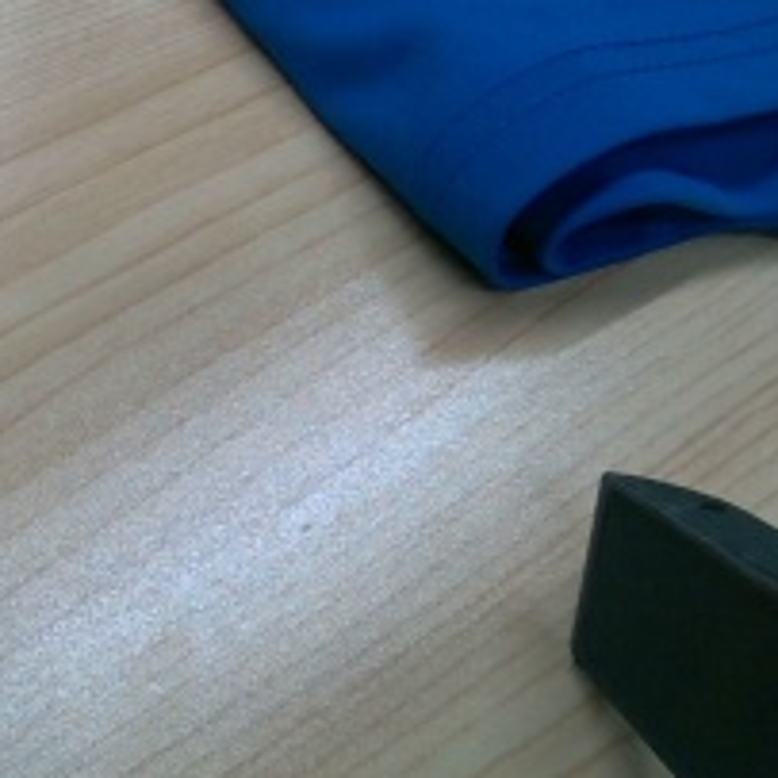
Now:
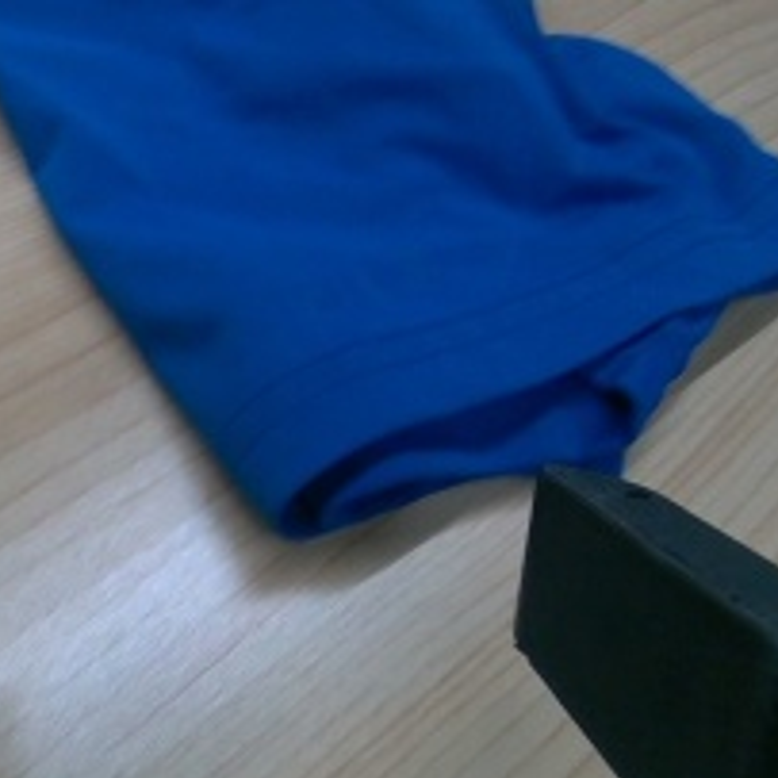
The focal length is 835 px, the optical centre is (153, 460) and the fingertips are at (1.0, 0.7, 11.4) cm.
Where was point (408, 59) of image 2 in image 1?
out of view
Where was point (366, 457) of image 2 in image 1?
[599, 175]
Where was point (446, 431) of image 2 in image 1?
[695, 152]
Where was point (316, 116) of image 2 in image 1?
out of view
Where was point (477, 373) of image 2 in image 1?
[739, 86]
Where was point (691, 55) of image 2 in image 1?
out of view
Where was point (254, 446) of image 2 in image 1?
[463, 170]
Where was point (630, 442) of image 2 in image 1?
out of view
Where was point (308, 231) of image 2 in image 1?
out of view
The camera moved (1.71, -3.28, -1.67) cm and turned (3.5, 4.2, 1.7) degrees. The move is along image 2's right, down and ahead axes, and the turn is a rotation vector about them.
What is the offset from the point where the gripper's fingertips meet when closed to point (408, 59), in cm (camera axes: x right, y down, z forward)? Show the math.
Match in image 1: out of view, so can't triangulate
Estimated depth ~ 19.3 cm
Right of the camera = (x - centre x) * depth / focal length = (408 - 153) * 19.3 / 835 = 5.9 cm
Down from the camera = (y - centre y) * depth / focal length = (59 - 460) * 19.3 / 835 = -9.3 cm
From the fingertips = (right, down, depth) - fingertips = (5.9, -9.3, 19.3) - (1.0, 0.7, 11.4) = (4.9, -10.0, 7.9) cm
Between the fingers? no
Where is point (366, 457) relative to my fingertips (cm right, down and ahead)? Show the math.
Match in image 1: (599, 175)
Lens distortion: small
With the camera's turn undone = (599, 175) rotated by (-3.5, -4.2, -1.7) degrees = (508, 228)
Shift in y = 228 - 457 = -229 px
Pixels from centre = 228 - 460 = -232 px
Depth = (focal length * move down - pixels from centre * move ahead) / shift = (835 * (-3.28) - (-232) * (-1.67)) / (-229) = (-2738.8 - 387.44) / (-229) = -3126.24 / (-229) = 13.7 cm
Right of the camera = (x - centre x) * depth / focal length = (366 - 153) * 13.7 / 835 = 3.5 cm
Down from the camera = (y - centre y) * depth / focal length = (457 - 460) * 13.7 / 835 = 0.0 cm
From the fingertips = (right, down, depth) - fingertips = (3.5, 0.0, 13.7) - (1.0, 0.7, 11.4) = (2.5, -0.7, 2.3) cm
Between the fingers? no
